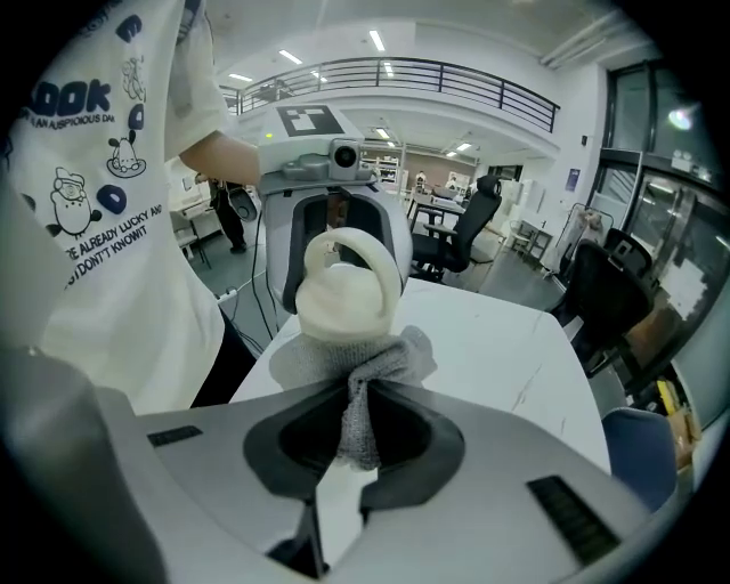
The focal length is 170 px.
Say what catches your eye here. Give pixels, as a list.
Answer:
- container [340, 295]
- grey cloth [355, 375]

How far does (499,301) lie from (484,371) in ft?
0.810

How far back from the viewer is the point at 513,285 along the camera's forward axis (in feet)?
6.584

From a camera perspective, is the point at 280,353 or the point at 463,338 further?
the point at 463,338

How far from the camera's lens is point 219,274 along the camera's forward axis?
5.345ft

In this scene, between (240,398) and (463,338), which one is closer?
(240,398)

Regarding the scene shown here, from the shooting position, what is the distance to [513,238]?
2962 millimetres

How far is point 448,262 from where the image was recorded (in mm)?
1270

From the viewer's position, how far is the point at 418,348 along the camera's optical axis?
28.8 cm

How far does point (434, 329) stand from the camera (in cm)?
32.2

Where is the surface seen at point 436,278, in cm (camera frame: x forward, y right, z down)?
(159.2, 73.7, -15.3)

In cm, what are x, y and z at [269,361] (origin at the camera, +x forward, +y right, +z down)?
(23.8, -14.0, 10.2)

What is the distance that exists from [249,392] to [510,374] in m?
0.430

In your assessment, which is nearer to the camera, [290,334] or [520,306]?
[290,334]

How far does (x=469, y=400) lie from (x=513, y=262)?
3686 millimetres

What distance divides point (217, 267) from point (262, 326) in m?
1.277

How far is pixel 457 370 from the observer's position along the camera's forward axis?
0.833 feet

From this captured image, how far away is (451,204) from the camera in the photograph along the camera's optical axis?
5.329 ft
